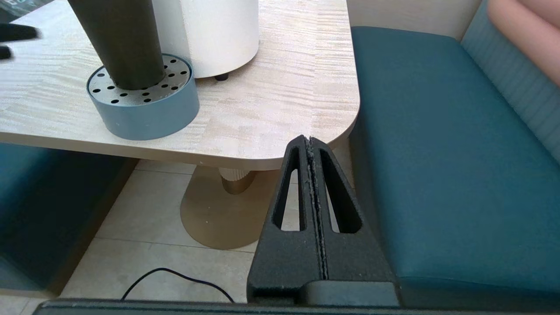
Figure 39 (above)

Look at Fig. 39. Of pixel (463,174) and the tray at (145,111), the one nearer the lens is the tray at (145,111).
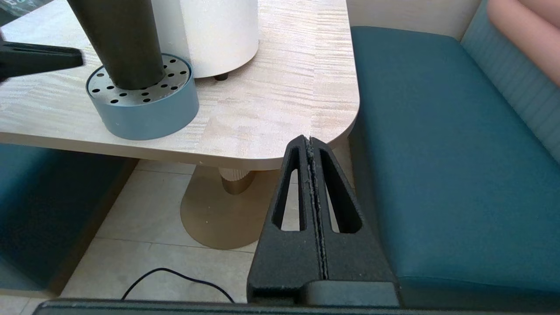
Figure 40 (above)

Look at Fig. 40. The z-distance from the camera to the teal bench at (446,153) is 29.8 inches.
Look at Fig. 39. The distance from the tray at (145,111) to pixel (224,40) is 5.9 inches.
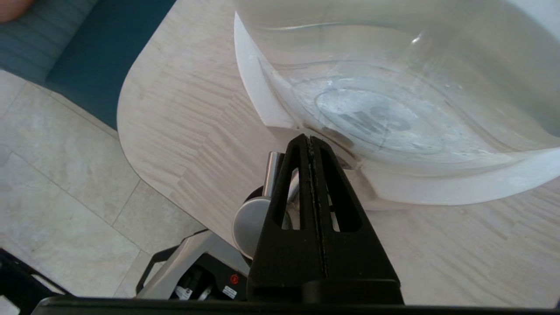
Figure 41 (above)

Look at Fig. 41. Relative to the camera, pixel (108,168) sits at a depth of 51.6 inches.
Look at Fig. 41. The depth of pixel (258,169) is 15.3 inches.
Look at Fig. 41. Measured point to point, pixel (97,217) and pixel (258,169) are 48.5 inches apart.
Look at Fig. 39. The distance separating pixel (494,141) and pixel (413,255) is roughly 19.3 inches.
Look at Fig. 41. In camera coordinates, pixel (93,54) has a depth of 35.1 inches.
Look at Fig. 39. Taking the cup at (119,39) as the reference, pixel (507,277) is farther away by 10.2 inches.
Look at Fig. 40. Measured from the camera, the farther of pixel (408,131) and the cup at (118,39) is pixel (408,131).
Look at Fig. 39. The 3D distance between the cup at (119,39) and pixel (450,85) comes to 42.0 inches.
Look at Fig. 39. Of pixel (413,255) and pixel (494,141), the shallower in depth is pixel (413,255).
